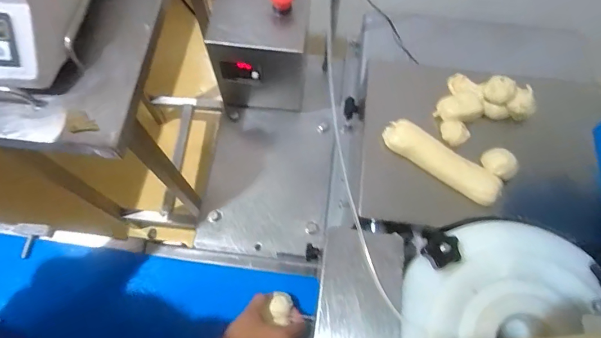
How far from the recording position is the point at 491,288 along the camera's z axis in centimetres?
42.0

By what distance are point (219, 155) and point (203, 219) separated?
0.408ft

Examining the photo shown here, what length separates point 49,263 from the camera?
1.982 ft

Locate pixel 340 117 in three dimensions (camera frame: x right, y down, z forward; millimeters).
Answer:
(72, -93, 727)

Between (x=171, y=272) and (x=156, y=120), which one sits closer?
(x=171, y=272)

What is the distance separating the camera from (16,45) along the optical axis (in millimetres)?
449

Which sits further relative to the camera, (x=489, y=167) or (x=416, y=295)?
(x=489, y=167)

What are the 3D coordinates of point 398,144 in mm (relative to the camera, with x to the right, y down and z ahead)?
(118, -29, 482)

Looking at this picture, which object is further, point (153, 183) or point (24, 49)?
point (153, 183)

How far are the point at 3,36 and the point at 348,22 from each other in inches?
21.30

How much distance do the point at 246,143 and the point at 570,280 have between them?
0.520m

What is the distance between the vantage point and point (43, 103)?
495mm

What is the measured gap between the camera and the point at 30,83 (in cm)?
47.3

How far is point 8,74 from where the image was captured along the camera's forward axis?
461 mm

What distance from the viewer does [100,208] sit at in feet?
3.889

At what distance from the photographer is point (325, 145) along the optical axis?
727 millimetres

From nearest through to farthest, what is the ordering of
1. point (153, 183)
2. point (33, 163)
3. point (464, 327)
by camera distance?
point (464, 327) < point (33, 163) < point (153, 183)

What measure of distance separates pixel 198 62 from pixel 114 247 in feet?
3.531

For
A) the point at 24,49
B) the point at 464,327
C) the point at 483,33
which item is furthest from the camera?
the point at 483,33

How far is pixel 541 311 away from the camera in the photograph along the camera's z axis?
0.409m

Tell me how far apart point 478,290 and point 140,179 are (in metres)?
1.227

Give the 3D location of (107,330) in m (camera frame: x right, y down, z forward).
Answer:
(-0.276, 0.231, 0.574)

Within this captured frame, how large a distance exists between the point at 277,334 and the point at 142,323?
206mm
